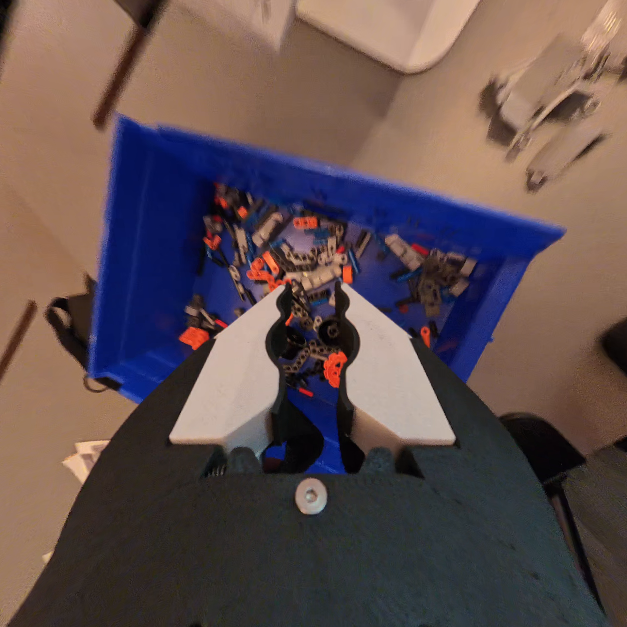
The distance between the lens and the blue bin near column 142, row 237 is 226 mm.
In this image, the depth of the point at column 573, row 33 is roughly 185 mm.
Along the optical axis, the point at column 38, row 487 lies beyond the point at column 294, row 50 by 291 mm.
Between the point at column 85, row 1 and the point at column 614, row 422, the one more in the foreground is the point at column 614, row 422.
